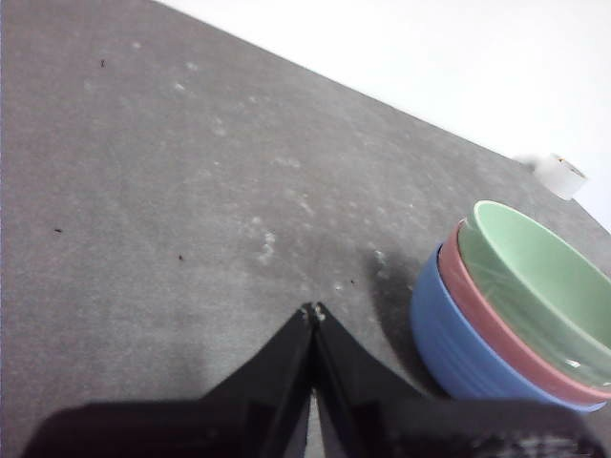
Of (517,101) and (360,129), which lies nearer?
(360,129)

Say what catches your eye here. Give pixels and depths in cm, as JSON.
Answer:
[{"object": "small white roll", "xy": [562, 174], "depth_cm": 103.8}]

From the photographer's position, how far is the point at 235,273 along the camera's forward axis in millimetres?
309

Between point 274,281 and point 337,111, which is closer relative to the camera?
point 274,281

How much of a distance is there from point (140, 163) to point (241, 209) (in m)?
0.09

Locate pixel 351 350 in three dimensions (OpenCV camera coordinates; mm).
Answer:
(9, 27, 98)

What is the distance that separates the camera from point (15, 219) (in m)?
0.25

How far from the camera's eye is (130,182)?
328mm

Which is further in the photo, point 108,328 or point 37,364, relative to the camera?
point 108,328

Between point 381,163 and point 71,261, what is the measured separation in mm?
456

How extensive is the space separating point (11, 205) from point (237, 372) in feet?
0.79

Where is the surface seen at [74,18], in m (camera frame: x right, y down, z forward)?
(-0.266, -0.237, 0.486)

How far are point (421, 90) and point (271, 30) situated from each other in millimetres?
335

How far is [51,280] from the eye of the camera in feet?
0.78

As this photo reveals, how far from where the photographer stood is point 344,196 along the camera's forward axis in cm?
48.9

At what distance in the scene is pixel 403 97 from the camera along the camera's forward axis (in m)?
0.90

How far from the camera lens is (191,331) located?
0.26 meters

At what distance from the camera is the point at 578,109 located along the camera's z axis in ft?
3.41
